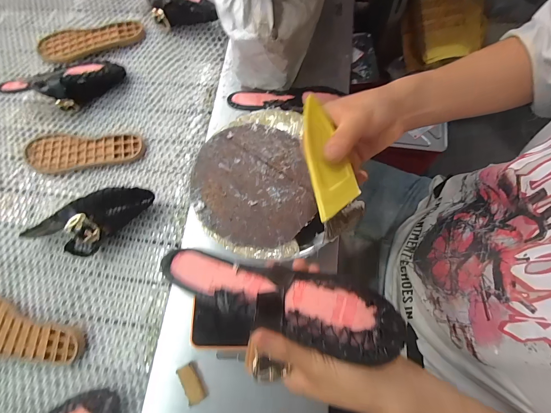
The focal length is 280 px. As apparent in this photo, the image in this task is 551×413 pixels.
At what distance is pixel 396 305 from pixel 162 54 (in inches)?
25.86

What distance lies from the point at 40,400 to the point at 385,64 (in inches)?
58.28

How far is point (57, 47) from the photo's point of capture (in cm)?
58.5

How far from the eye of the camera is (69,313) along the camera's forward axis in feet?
1.454

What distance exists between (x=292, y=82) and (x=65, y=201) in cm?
45.7

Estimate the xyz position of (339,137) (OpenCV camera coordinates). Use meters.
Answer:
(0.058, -0.063, 0.257)

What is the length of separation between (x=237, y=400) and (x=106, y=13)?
818 mm

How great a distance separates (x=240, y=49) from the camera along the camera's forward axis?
0.420 meters

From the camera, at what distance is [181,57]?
1.913ft

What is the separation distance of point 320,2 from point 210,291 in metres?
0.504

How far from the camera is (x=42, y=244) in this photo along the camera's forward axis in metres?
0.476

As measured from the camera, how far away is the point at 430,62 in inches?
40.72

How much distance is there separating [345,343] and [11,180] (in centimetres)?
64.2

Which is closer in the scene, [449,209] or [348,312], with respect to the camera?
[348,312]

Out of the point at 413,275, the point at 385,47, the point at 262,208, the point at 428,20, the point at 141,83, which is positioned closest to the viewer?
the point at 262,208

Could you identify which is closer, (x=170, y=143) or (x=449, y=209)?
(x=449, y=209)

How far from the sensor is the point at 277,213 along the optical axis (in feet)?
1.248

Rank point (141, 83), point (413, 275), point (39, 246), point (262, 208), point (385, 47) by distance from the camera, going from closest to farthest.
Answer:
point (262, 208) → point (413, 275) → point (39, 246) → point (141, 83) → point (385, 47)

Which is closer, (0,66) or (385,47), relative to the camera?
(0,66)

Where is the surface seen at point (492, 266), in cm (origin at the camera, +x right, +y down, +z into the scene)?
(20.5, 5.6, 26.5)

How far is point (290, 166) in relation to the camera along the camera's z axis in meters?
0.402

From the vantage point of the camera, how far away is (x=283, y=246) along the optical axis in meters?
0.371

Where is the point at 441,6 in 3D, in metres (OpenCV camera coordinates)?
(0.594, -0.716, 1.006)
